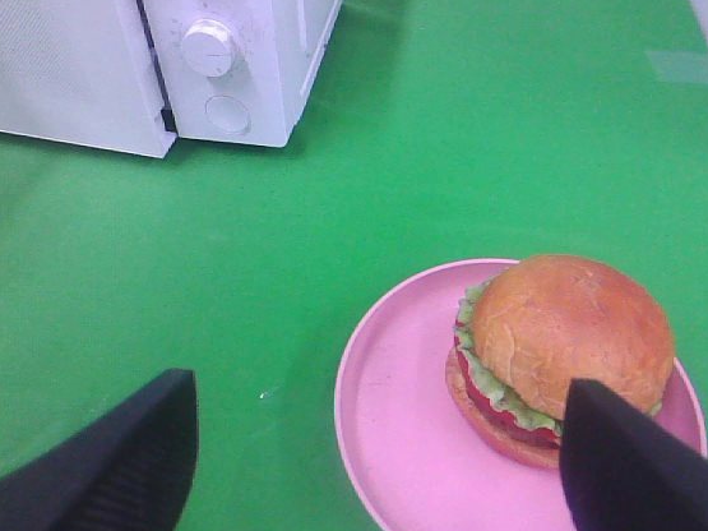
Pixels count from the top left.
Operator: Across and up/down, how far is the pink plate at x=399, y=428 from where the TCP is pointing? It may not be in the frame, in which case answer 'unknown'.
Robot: right: 0.012 m, down: 0.160 m
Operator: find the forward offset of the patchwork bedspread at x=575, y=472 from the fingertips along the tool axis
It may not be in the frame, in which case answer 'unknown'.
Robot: unknown
